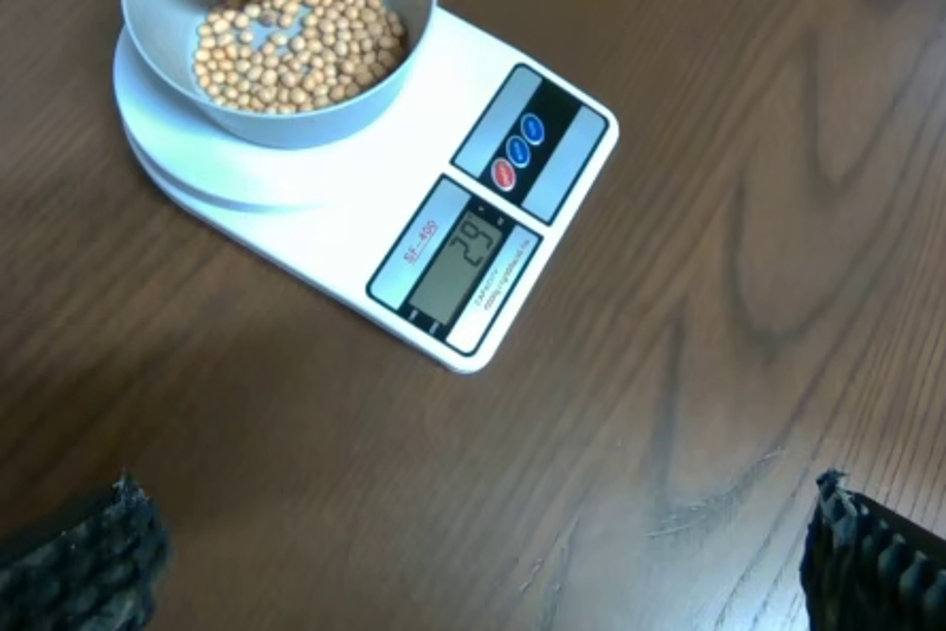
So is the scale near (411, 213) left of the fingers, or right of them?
Looks like left.

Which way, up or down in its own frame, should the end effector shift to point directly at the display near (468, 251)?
Move the gripper down.

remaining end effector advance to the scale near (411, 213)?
That'd be 8.8 in.

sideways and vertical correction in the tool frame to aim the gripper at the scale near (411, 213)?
It's 1.4 in left and 1.4 in down in the gripper's frame.

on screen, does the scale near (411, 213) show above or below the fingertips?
In the 2D image, the scale near (411, 213) is above the fingertips.

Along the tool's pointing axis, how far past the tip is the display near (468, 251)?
About 8.5 in along the axis.

